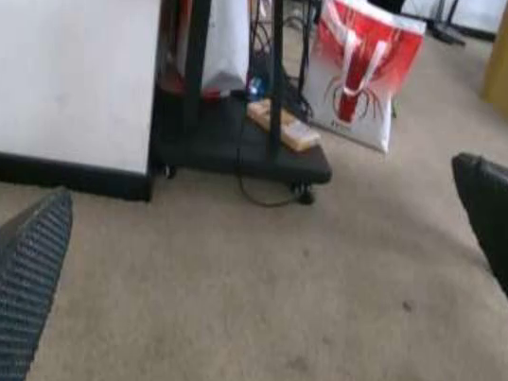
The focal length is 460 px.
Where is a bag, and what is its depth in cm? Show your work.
Pixel: (367, 47)
Edges: (310, 54), (402, 82)
Size in the image = sqrt((402 - 310)^2 + (82 - 54)^2) = 96 px
Real size: about 26.7 cm
Depth = focal length * real size / size in the image = 460 * 26.7 / 96 = 127.9 cm
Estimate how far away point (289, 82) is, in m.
1.440
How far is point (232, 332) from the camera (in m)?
0.727
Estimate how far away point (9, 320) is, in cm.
8.5
